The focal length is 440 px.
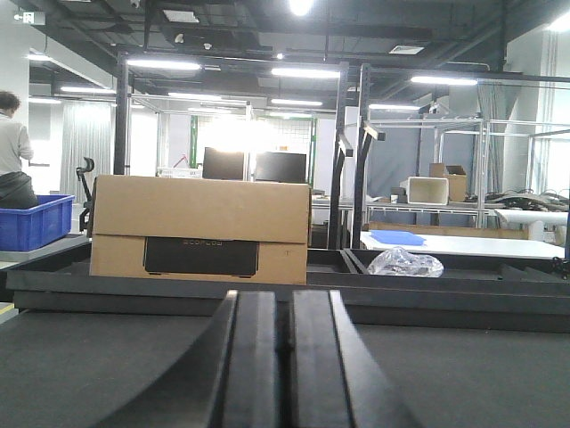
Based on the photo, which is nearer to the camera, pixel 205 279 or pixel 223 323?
pixel 223 323

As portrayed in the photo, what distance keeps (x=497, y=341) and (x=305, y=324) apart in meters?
0.94

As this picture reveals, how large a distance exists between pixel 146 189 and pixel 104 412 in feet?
1.62

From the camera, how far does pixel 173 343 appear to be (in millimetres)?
801

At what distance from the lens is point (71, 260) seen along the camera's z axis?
5.531 feet

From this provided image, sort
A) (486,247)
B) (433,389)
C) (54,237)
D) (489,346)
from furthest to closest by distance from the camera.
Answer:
(486,247)
(54,237)
(489,346)
(433,389)

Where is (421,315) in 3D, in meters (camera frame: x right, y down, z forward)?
(0.318, 0.258, 0.965)

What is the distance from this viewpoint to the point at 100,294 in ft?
3.07

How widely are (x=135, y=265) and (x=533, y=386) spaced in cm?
77.1

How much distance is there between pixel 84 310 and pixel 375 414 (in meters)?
0.98

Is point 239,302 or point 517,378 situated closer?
point 239,302

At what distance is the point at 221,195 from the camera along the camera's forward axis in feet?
3.20

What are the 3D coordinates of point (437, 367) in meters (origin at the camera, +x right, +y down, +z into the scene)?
(0.278, 0.292, 0.761)

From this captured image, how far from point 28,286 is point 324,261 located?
3.932 feet

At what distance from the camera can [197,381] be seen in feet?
0.26

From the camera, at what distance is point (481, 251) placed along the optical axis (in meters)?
2.24

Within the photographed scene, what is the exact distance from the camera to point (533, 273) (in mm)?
1919

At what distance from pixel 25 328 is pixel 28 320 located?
0.163 feet

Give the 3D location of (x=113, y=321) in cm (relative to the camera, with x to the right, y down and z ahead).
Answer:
(-32.5, 25.2, 89.8)

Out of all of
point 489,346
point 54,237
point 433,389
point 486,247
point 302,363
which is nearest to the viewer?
point 302,363

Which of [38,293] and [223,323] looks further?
[38,293]

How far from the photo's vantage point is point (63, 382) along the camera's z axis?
0.65 m

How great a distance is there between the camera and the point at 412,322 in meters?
0.97
